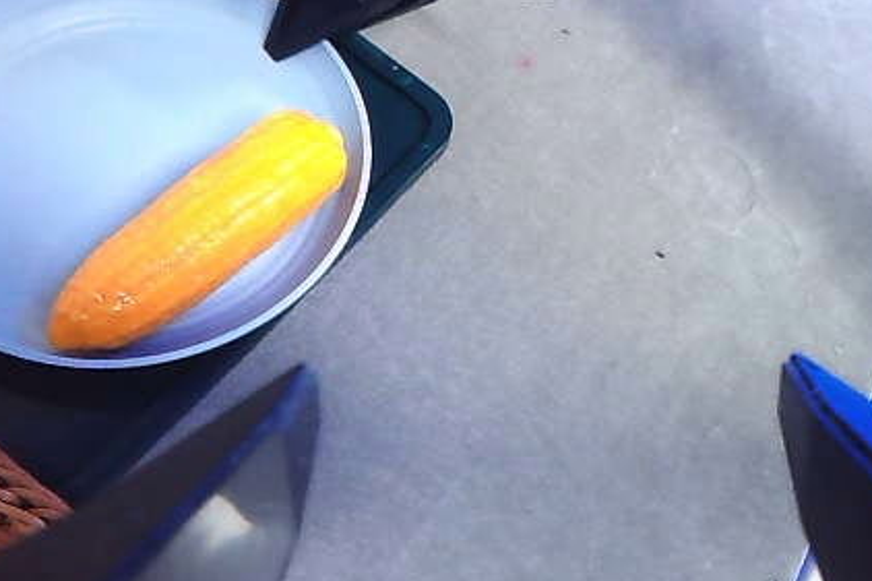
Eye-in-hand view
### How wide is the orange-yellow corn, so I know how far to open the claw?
Roughly 4.6cm.

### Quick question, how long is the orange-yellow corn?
Best guess, 14.6cm.

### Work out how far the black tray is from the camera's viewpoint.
49.8cm, roughly.

